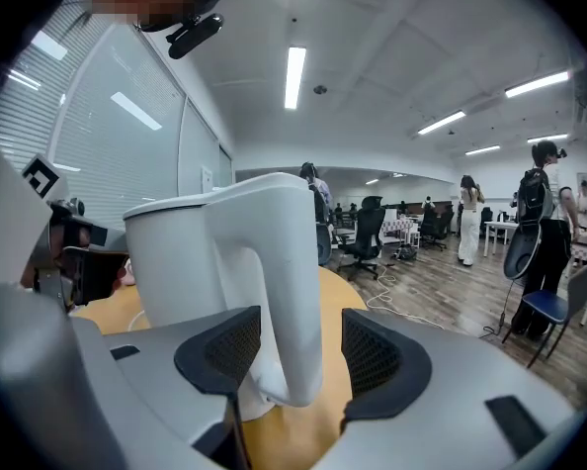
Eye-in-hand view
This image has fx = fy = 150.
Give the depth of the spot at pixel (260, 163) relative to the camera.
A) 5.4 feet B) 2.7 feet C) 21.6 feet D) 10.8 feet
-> D) 10.8 feet
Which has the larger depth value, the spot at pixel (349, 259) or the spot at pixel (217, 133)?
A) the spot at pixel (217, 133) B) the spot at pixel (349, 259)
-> B) the spot at pixel (349, 259)
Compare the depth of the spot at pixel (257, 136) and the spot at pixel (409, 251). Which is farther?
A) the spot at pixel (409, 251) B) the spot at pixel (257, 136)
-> B) the spot at pixel (257, 136)
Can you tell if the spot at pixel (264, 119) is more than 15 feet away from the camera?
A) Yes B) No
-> B) No
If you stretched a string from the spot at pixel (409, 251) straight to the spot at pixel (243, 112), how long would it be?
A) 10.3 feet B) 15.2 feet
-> B) 15.2 feet
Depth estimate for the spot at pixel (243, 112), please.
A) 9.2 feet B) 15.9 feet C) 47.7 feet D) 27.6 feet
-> A) 9.2 feet
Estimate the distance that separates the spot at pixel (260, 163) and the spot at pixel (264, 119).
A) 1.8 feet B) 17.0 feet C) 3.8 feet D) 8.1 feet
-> C) 3.8 feet
